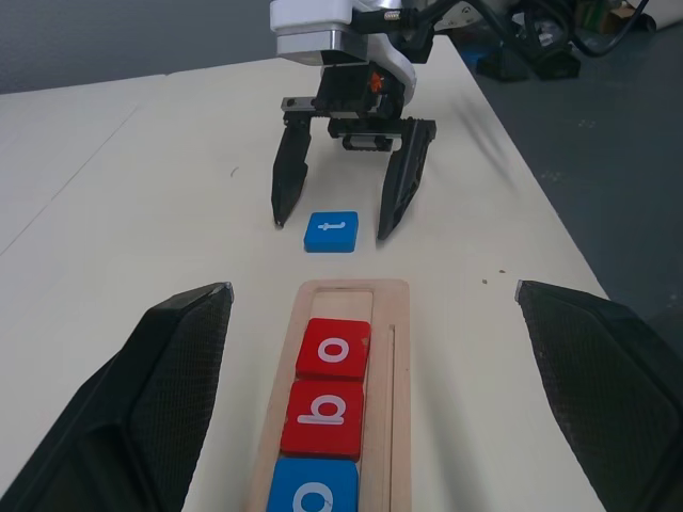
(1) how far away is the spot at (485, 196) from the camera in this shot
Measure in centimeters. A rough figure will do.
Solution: About 28 centimeters.
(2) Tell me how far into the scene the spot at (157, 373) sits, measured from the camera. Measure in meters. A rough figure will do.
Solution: I'd say 0.07 meters.
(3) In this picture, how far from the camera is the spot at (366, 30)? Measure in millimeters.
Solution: I'd estimate 211 millimeters.
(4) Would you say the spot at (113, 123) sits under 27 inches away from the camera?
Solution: Yep.
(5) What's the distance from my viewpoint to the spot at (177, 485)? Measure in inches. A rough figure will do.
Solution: It's 3 inches away.
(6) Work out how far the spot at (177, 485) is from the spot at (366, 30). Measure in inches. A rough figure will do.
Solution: It's about 8 inches.
